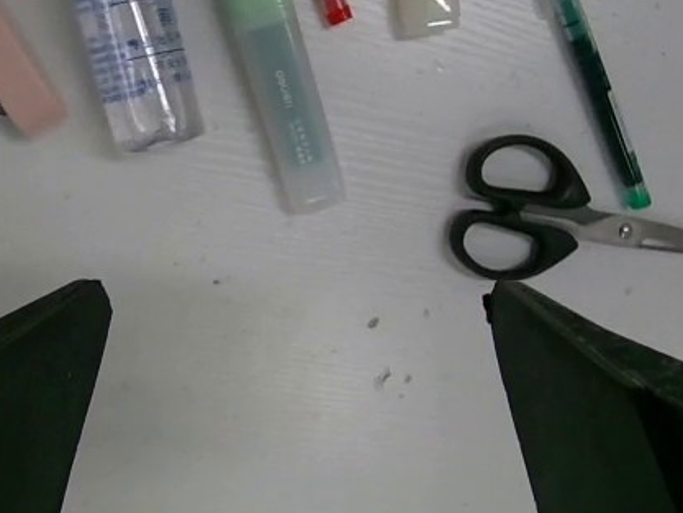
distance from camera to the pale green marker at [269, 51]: 231mm
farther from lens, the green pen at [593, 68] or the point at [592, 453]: The green pen at [593, 68]
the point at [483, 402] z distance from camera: 307mm
